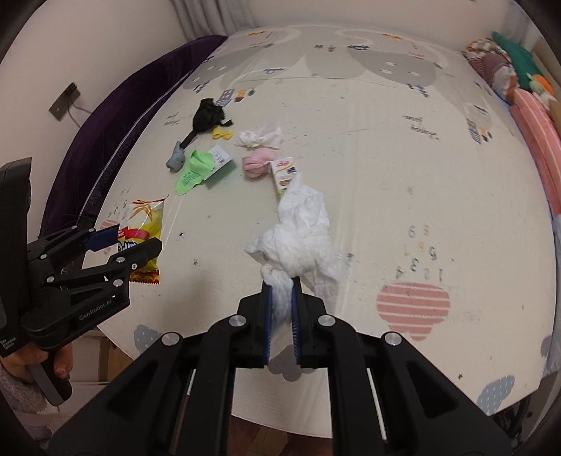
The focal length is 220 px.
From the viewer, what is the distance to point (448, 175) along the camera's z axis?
393mm

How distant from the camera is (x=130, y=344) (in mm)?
367

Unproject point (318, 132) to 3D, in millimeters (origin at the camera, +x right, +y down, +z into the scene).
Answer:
(94, -228, 490)

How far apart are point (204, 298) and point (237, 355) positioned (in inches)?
14.35

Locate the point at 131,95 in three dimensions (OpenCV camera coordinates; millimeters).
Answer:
(-628, -547, 622)

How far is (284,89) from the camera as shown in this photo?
572 mm

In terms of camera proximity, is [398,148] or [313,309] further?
[398,148]

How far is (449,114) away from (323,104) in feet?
1.363

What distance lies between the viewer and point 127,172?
598mm

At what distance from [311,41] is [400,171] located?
2.751 ft

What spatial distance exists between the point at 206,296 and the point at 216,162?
0.321 metres

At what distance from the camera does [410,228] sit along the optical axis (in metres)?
0.371

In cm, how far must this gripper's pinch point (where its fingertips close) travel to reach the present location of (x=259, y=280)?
26.8

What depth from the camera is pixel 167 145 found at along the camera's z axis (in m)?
0.591

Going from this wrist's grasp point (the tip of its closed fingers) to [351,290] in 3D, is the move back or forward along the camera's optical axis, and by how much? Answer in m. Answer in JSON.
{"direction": "forward", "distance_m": 0.222}

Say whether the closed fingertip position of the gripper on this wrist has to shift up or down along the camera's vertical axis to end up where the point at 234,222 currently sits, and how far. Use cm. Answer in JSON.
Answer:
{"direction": "up", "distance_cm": 4.2}

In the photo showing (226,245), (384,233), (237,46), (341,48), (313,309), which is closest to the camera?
(313,309)

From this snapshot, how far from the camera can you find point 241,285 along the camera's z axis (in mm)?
388

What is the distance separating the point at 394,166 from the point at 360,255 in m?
0.224

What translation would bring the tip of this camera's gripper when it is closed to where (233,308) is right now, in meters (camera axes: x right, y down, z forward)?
(-0.088, 0.117, 0.244)

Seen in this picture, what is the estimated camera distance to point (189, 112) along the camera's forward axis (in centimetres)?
63.9

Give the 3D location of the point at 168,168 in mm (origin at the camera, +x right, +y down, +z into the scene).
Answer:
(-320, -163, 544)

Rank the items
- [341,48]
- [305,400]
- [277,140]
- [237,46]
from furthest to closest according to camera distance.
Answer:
[237,46] → [341,48] → [277,140] → [305,400]

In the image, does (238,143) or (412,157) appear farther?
(238,143)

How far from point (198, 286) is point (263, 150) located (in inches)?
12.18

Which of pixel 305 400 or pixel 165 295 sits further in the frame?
pixel 165 295

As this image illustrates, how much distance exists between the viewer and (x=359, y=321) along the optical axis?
328 mm
